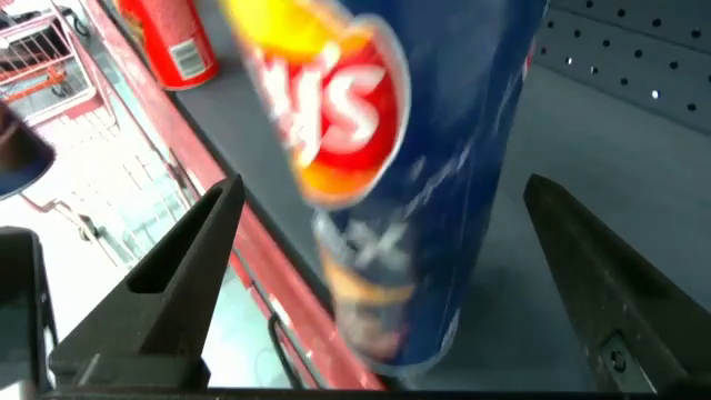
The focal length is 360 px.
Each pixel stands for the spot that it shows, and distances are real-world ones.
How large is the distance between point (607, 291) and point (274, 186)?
0.227 metres

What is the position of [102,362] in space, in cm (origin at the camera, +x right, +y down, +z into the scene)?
(-4.4, 2.8, 6.4)

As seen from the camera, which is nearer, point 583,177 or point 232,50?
point 583,177

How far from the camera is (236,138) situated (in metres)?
0.316

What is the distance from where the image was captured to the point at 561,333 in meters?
0.188

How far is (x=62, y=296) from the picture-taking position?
127.9cm

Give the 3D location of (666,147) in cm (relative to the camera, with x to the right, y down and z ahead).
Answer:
(22.5, -4.1, 26.7)

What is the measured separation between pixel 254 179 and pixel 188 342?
20.6 cm

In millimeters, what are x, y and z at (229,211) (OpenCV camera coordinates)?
(-39, 3, 111)

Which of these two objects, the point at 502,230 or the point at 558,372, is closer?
the point at 558,372

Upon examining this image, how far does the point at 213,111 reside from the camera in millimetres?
345

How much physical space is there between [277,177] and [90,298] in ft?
4.441

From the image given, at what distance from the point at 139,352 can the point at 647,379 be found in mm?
95

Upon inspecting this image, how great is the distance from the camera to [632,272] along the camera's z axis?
83mm

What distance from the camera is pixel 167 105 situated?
0.361 metres

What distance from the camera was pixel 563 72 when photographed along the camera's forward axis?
0.334 metres

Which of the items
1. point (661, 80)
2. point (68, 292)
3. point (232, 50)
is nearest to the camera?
point (661, 80)

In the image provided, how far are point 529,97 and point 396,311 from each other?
27.2cm

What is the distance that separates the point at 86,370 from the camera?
6.3 centimetres

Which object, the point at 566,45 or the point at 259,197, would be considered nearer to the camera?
the point at 259,197

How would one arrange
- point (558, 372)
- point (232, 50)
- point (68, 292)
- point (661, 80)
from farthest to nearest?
point (68, 292) → point (232, 50) → point (661, 80) → point (558, 372)

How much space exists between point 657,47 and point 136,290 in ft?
1.164

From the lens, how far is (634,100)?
299mm
